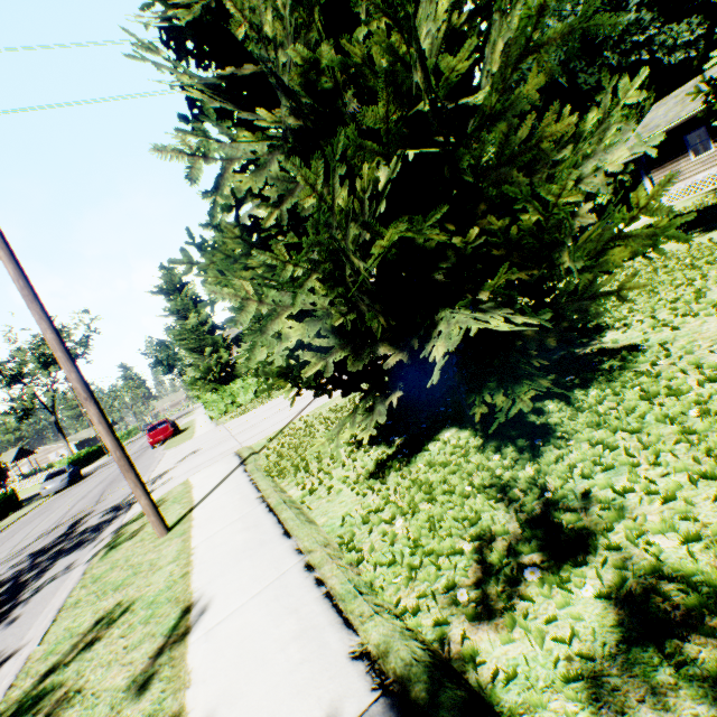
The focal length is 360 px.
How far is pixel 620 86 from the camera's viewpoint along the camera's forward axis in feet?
11.6

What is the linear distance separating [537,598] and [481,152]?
11.1 feet

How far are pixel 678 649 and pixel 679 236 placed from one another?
2.61 m

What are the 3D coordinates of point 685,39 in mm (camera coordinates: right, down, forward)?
(27698, -27033, 30406)

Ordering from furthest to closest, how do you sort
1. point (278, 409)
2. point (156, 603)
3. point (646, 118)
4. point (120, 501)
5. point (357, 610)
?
point (646, 118) → point (278, 409) → point (120, 501) → point (156, 603) → point (357, 610)

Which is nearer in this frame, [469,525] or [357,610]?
[357,610]

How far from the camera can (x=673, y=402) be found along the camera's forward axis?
3.37 metres

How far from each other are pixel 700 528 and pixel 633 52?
46.1 meters

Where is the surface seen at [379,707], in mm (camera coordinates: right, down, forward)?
(112, 1881, 1933)

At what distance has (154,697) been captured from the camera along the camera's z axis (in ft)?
8.98

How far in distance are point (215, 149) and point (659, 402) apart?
4752 mm

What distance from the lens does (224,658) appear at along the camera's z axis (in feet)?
9.19

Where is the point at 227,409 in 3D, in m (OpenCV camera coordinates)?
(-9.37, 3.66, 25.75)

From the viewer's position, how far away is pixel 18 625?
567 cm

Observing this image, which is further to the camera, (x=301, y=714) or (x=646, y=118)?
(x=646, y=118)

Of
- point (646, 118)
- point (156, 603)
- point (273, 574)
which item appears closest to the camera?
point (273, 574)

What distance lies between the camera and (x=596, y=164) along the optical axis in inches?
165

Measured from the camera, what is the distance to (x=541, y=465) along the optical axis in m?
3.33

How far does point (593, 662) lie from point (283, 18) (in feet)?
15.6

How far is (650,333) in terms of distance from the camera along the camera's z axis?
17.3 ft

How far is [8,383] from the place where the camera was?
4553cm

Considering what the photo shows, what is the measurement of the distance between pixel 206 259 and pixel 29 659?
5.13 m

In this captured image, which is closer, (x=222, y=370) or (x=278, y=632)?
(x=278, y=632)
